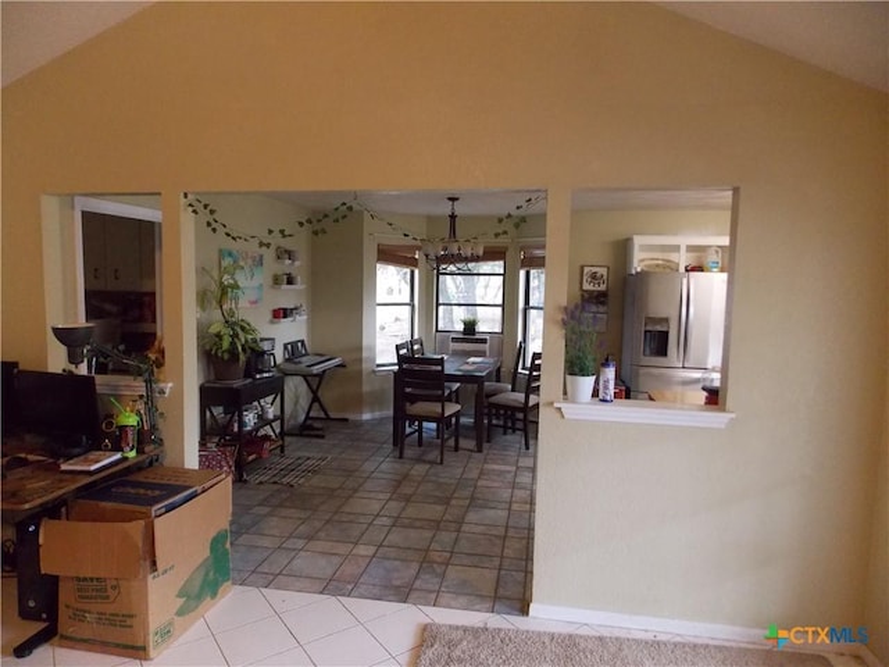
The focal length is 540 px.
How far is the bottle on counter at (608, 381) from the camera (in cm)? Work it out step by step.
Edges: (608, 354), (606, 402)
Physical size ≈ 22.6 cm
Apparent size = √((608 - 606)² + (402 - 354)²) = 48 px
Distance from the camera = focal length · physical size / apparent size = 540 · 22.6 / 48 = 254.2 cm
